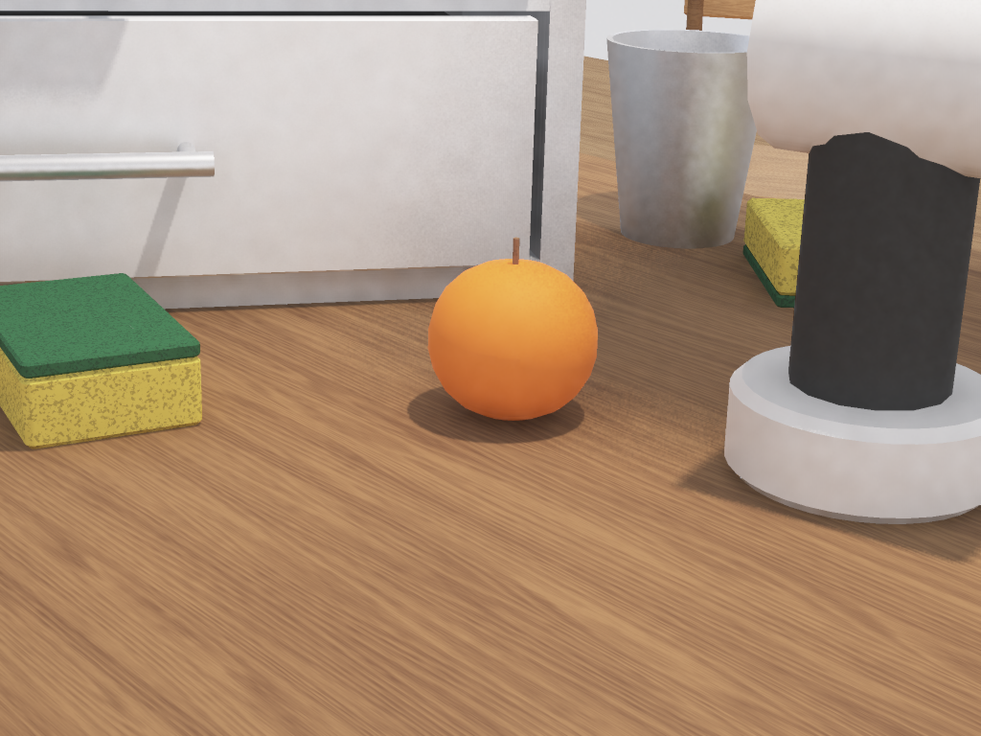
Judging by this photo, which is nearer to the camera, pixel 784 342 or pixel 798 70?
pixel 798 70

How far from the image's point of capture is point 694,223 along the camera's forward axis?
0.888 meters

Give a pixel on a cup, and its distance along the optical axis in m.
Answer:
(680,134), 0.866 m

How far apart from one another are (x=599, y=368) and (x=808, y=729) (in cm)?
28.9

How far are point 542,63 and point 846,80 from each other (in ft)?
0.891

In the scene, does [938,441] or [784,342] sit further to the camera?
[784,342]

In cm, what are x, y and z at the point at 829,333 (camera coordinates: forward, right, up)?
(56.1, 11.7, 1.2)

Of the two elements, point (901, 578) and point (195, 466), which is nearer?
point (901, 578)

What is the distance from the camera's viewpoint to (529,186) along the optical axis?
77.2 cm

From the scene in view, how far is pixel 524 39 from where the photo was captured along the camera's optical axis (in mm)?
748

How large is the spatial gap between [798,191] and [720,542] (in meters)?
2.096

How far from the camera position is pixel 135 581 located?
1.640 ft

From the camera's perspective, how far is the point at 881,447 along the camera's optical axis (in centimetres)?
54.3

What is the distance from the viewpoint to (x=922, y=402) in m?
0.563

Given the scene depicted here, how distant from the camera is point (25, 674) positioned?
44.6 cm

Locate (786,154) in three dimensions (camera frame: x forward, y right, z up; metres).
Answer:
(2.833, 0.515, 0.371)

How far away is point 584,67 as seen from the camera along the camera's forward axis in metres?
6.698

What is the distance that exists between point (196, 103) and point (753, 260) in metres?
0.306
